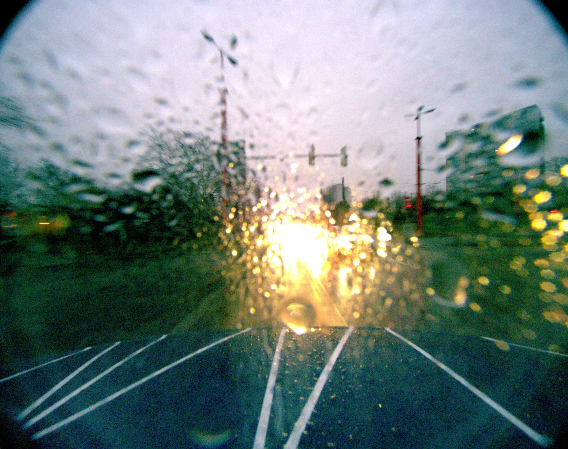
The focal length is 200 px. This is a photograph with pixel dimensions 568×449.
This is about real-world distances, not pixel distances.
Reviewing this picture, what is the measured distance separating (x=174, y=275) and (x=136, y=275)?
1.44 meters

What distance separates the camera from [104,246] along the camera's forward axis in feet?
52.4

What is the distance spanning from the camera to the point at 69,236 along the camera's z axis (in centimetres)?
1672

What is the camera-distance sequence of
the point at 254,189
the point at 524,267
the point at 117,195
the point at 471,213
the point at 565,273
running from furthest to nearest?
the point at 471,213 → the point at 254,189 → the point at 117,195 → the point at 524,267 → the point at 565,273

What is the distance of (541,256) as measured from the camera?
28.1 feet

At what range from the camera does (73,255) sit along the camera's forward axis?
1293cm

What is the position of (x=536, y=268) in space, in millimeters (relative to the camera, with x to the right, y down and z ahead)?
(8346, 1380, 6624)

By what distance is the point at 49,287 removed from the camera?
241 inches

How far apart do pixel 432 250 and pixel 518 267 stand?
4.29m

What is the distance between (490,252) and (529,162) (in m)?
98.8

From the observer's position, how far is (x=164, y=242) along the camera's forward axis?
17.9 m

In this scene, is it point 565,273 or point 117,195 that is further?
point 117,195

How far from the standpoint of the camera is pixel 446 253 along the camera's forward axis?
405 inches

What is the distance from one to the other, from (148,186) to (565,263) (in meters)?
27.7

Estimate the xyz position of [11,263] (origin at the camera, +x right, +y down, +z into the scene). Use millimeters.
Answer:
(-14302, 1931, 10433)

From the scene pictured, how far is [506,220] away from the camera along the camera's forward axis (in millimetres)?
45686

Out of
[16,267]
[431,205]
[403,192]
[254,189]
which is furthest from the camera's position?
[431,205]

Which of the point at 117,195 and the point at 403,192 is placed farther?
the point at 117,195

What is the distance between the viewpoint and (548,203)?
48.1m

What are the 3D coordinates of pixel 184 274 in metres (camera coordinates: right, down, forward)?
(-3.72, 1.76, 7.37)

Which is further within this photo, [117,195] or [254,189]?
[254,189]

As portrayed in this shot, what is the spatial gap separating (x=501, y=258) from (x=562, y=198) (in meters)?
74.7

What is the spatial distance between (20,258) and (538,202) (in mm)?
87107
